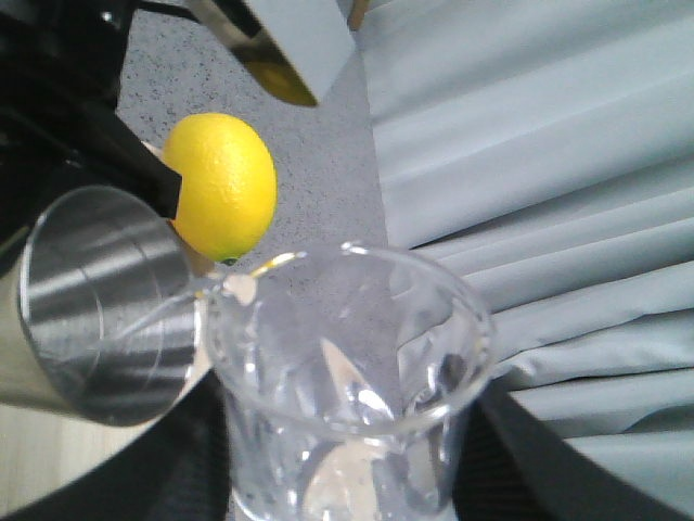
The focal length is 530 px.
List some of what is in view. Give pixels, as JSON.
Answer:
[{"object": "beaker", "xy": [347, 380]}]

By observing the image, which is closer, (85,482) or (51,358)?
(85,482)

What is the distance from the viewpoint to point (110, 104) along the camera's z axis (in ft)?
0.491

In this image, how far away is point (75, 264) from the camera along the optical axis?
10.7 centimetres

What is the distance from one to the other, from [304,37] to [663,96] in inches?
22.12

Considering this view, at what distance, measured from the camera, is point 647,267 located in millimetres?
533

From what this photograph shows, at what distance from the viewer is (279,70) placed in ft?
0.436

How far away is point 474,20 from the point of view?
2.273 feet

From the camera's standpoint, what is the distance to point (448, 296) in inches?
4.31

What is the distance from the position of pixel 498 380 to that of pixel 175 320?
1.617 ft

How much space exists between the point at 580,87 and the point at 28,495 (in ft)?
2.162

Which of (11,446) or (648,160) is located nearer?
(11,446)

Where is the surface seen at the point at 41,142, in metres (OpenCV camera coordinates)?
(-0.079, -0.027, 0.136)

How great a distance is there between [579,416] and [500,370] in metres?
0.083

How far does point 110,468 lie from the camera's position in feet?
0.239

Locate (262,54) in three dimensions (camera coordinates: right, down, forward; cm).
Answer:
(-2.1, -4.7, 12.8)

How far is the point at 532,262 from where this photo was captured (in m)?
0.571

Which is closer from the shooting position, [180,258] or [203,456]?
[203,456]
